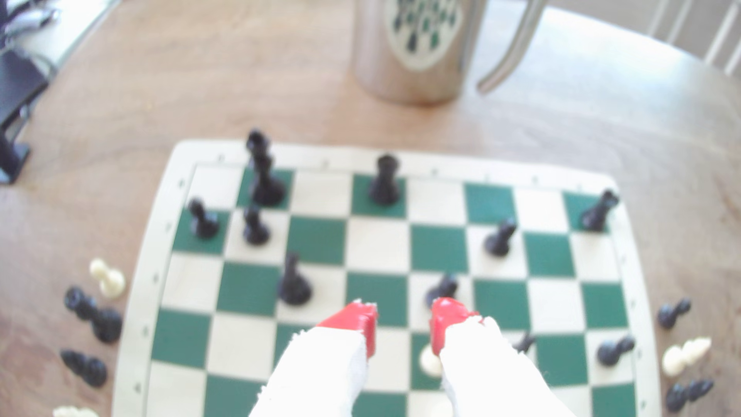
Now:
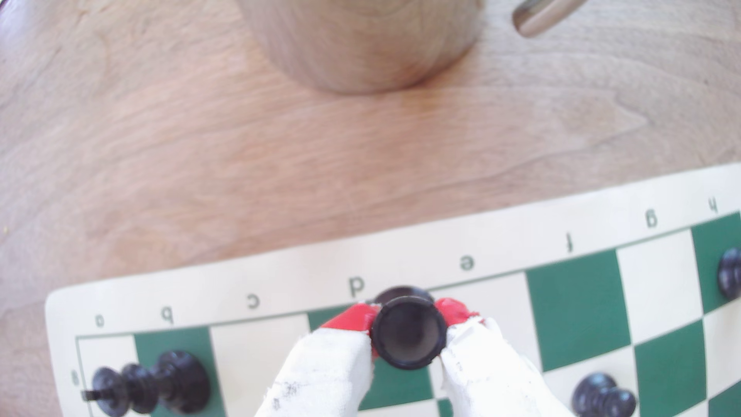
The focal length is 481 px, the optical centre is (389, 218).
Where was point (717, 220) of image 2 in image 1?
[581, 195]
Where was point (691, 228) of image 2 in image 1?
[561, 192]
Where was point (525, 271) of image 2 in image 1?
[462, 183]
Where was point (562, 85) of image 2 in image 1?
[496, 121]
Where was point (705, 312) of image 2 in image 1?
[570, 231]
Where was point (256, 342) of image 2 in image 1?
[321, 180]
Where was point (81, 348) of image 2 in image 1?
[196, 170]
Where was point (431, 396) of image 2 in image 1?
[406, 221]
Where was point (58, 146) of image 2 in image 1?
[212, 80]
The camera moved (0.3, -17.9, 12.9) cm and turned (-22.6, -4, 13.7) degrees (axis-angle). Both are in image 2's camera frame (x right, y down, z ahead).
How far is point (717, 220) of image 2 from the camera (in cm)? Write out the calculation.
In image 1: (581, 195)
Lens distortion: too large to triangulate
Depth ≈ 15.6 cm
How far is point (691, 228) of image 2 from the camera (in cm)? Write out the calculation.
In image 1: (561, 192)
Lens distortion: too large to triangulate
Depth ≈ 15.6 cm
